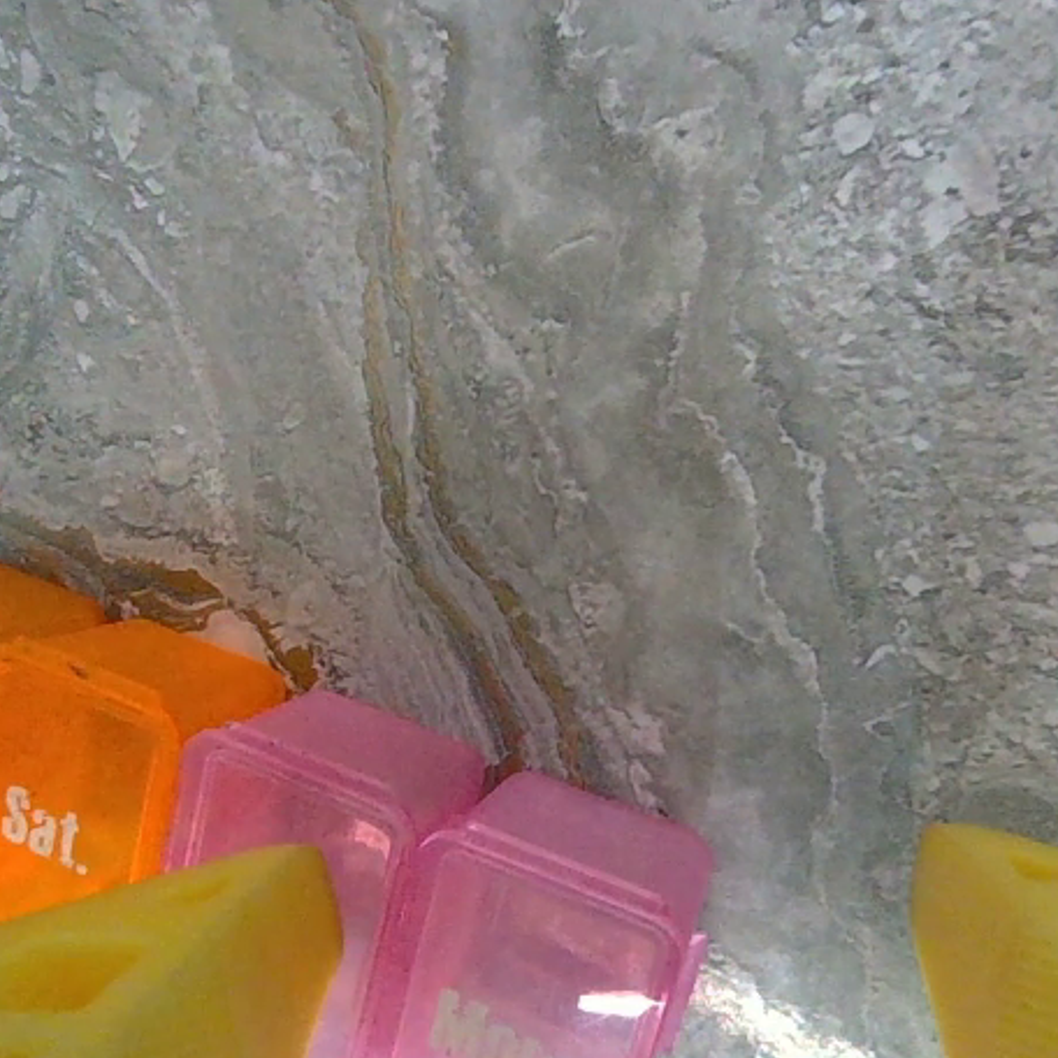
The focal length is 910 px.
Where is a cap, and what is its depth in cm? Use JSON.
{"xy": [541, 950], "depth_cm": 8.7}
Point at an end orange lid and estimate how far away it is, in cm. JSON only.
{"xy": [77, 734], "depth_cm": 10.0}
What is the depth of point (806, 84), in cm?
9.4
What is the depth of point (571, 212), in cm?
10.2
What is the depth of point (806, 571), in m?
0.099
